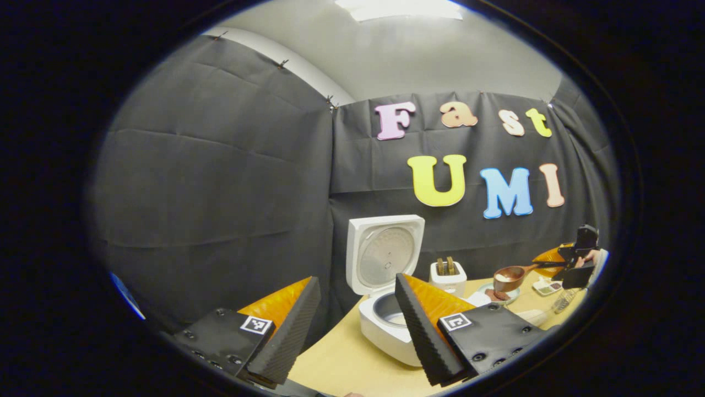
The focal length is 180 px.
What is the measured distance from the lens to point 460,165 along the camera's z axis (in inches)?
33.28

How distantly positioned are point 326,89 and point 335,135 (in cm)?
166.0

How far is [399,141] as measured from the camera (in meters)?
1.042

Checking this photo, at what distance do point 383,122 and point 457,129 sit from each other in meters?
0.520

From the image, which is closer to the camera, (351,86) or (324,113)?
(324,113)

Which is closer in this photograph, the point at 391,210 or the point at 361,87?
the point at 391,210

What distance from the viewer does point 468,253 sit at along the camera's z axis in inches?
30.52

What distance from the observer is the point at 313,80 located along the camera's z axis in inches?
75.08

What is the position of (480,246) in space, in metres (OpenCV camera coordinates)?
(0.701, 0.286, 0.748)

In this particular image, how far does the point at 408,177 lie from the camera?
979 mm

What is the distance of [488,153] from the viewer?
770mm

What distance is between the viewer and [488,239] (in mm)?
727

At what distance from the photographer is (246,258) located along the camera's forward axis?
23.53 inches

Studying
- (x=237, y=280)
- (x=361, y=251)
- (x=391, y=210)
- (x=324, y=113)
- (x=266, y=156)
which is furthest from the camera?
(x=324, y=113)

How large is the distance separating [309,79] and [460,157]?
224.4 cm

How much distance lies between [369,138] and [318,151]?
0.367 meters

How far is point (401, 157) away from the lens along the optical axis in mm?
1017

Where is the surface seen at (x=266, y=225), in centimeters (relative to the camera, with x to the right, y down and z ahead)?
(-38.6, 12.8, 72.2)

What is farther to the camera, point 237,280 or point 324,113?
point 324,113

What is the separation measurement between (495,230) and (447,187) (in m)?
0.402

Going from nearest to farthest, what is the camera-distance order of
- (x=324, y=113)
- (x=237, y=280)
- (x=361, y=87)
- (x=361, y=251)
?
(x=361, y=251), (x=237, y=280), (x=324, y=113), (x=361, y=87)

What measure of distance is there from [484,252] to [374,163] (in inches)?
35.72

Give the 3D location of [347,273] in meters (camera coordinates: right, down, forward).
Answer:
(-0.012, 0.236, 0.459)
